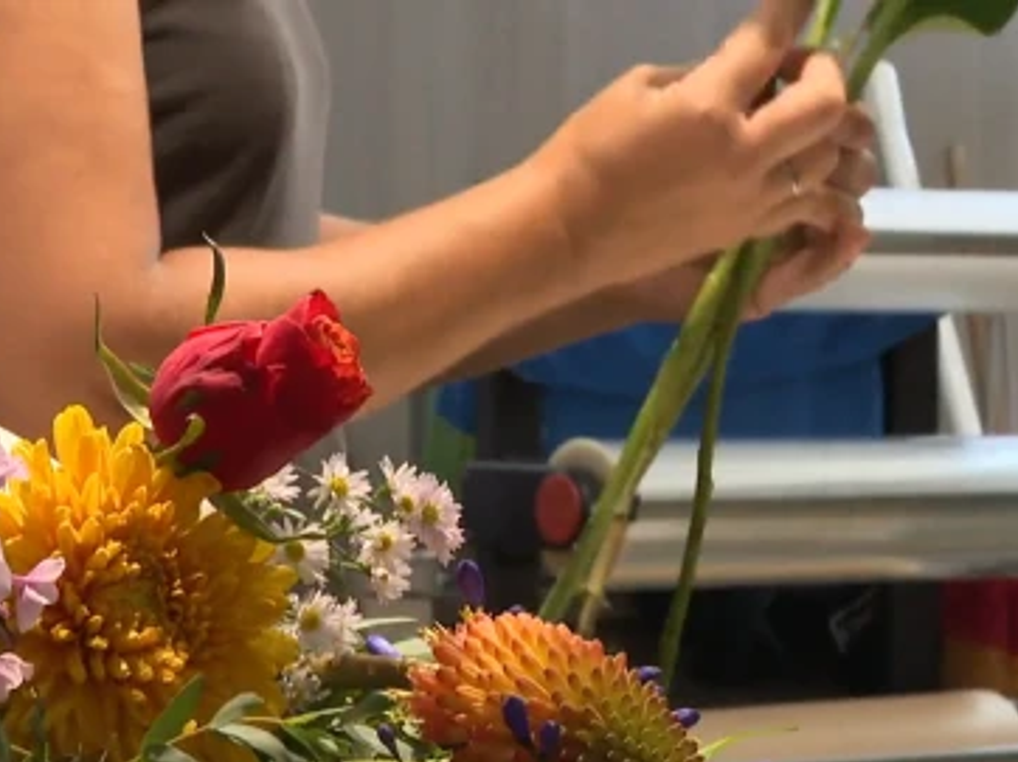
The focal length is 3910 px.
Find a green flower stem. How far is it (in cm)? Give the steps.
Position in the image: (707, 468)
Opposite edges: (667, 687), (752, 243)
Span in the image = √((752 - 667)² + (687 - 243)²) = 452 px
True span ≈ 26.7 cm
Depth = focal length · true span / span in the image = 3910 · 26.7 / 452 = 231.0 cm
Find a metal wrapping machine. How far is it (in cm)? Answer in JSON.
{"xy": [859, 507], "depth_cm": 360.2}
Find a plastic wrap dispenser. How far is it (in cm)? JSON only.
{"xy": [842, 510], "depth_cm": 359.2}
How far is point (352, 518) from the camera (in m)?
1.905
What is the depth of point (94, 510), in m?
1.819
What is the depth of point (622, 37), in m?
4.177
